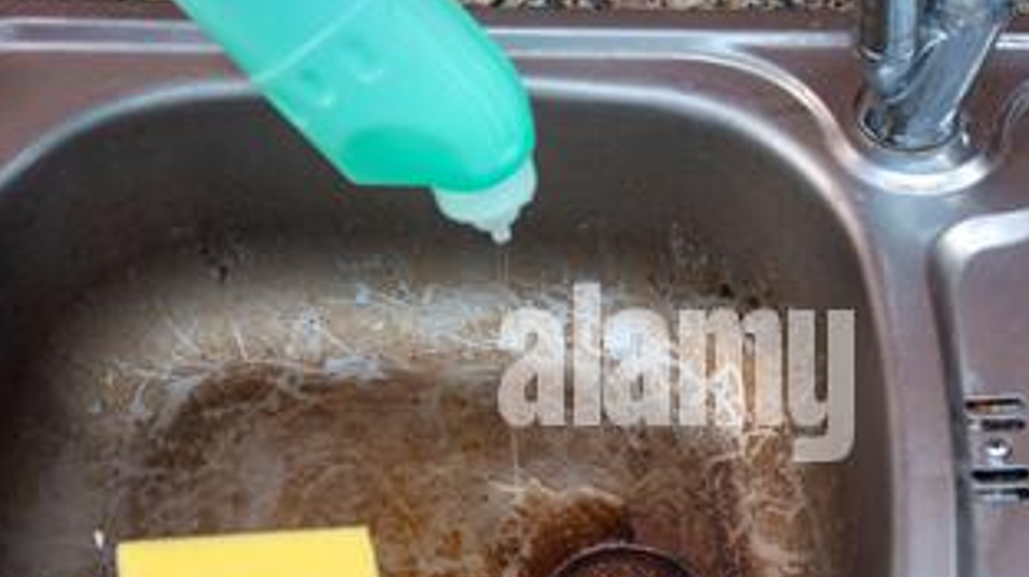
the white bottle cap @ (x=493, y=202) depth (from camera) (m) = 0.944
